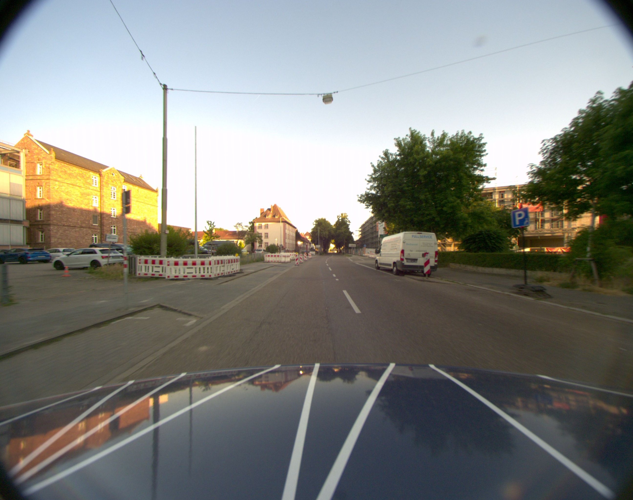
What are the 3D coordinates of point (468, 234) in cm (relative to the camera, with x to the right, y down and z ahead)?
(1185, -139, 1752)

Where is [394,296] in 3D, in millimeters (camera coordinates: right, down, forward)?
(2701, 1531, 7802)

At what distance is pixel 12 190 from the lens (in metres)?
32.9

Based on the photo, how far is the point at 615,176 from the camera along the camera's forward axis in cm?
671

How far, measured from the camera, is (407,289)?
9.09 metres

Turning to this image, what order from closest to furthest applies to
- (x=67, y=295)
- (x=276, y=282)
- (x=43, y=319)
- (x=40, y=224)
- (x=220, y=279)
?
1. (x=43, y=319)
2. (x=67, y=295)
3. (x=276, y=282)
4. (x=220, y=279)
5. (x=40, y=224)

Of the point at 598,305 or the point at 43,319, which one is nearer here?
the point at 43,319

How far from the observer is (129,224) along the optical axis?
5157 cm

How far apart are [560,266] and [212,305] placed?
14.4 metres

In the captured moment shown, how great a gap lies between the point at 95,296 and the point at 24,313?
85.7 inches

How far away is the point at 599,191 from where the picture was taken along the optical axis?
287 inches

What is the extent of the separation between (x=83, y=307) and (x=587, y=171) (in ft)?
56.2

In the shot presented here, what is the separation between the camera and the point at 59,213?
38.8 metres

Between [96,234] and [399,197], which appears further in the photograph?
[96,234]

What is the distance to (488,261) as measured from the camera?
14.0 meters

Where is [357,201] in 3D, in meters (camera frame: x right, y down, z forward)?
(3.27, -4.16, 18.06)

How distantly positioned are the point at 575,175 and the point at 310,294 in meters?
10.4

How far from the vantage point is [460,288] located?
948 cm

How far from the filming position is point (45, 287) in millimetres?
9287

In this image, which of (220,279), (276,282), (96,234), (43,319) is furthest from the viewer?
(96,234)

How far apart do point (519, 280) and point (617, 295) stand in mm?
3940

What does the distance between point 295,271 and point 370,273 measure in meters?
6.08

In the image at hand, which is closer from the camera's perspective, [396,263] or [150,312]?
[150,312]
